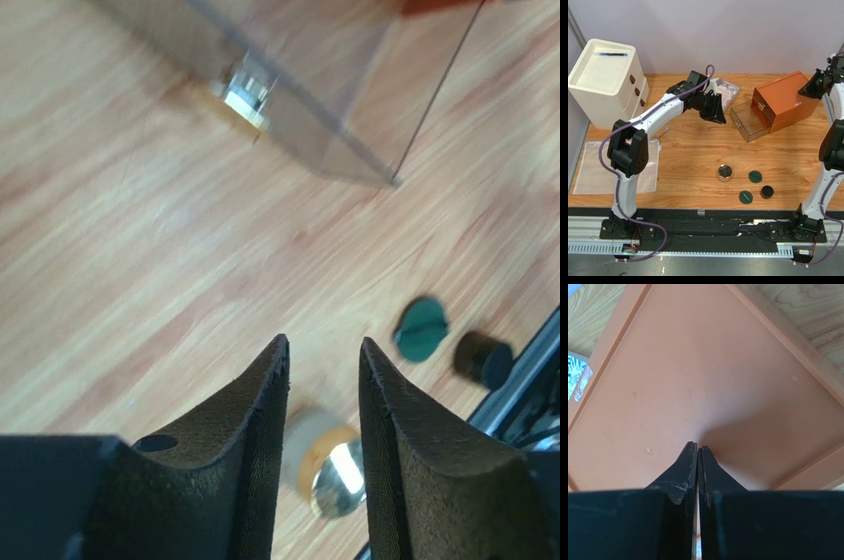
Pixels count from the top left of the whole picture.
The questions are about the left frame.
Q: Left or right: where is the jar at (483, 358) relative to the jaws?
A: Right.
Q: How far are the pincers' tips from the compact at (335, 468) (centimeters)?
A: About 18.1 cm.
